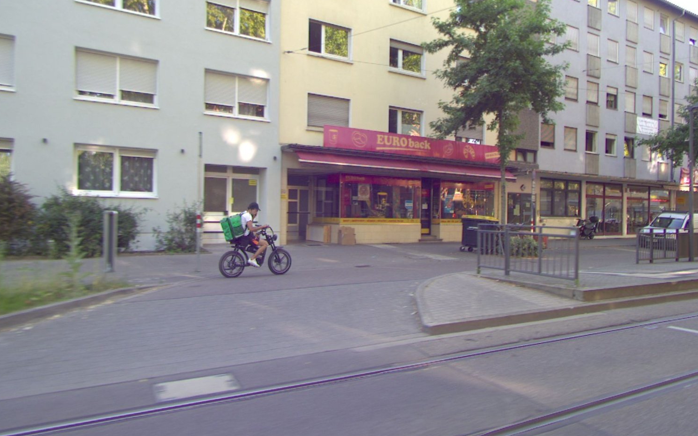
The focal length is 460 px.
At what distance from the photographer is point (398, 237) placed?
2023 centimetres

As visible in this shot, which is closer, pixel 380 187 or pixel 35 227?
pixel 35 227

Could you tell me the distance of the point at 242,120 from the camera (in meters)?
16.2

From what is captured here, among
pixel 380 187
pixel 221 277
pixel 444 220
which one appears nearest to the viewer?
pixel 221 277

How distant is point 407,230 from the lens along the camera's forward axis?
20529mm

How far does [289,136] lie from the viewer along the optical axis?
17.4 metres

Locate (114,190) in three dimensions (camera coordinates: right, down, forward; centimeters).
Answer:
(-747, -85, 1430)

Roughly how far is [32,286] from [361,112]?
14.5m

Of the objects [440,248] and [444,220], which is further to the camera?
[444,220]

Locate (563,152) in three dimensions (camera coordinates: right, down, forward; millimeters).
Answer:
(12051, -3562, 26308)

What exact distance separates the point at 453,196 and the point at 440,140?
11.1 feet

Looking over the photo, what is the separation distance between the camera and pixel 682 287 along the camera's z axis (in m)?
8.92

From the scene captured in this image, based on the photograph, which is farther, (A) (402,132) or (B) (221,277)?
(A) (402,132)

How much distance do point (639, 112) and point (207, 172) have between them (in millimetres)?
28146

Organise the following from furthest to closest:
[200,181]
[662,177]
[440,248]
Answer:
[662,177]
[440,248]
[200,181]

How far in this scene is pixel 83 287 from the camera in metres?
7.04

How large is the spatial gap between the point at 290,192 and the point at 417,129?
21.0 ft

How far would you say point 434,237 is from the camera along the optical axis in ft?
69.8

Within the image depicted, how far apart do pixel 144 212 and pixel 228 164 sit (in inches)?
140

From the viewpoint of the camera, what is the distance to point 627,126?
97.1 feet

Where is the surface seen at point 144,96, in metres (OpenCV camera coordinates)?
(-6.82, -3.90, 14.99)

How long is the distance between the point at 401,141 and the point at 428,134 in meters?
1.53

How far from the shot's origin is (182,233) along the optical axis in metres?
14.2
